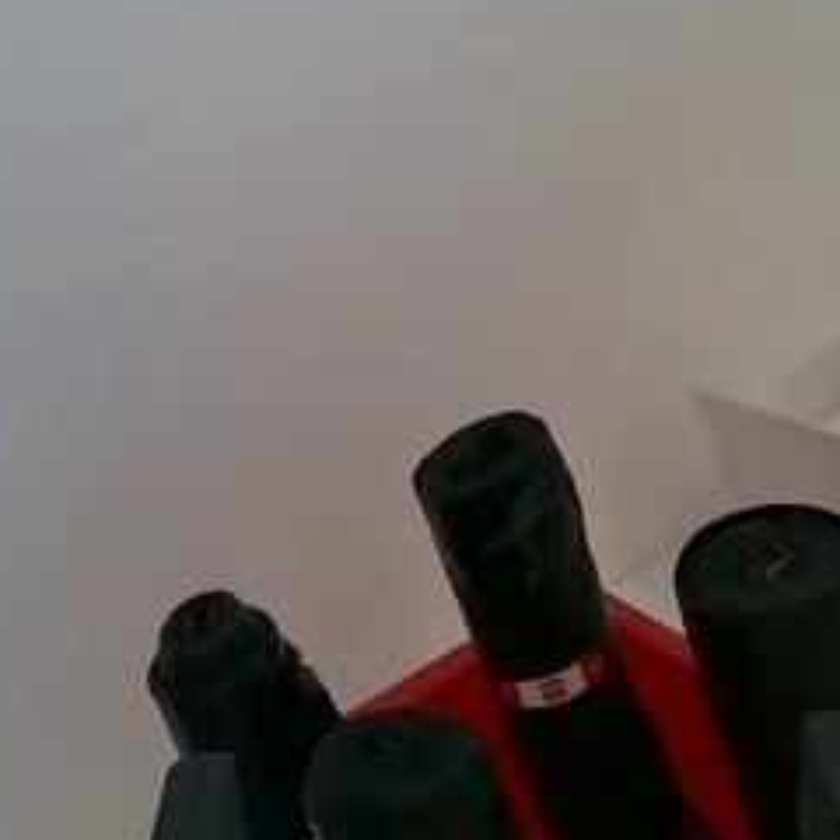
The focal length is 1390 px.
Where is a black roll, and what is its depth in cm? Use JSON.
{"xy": [495, 488], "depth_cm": 39.3}
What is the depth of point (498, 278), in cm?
57.8
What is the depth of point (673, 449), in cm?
63.9
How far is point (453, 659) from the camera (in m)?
0.484
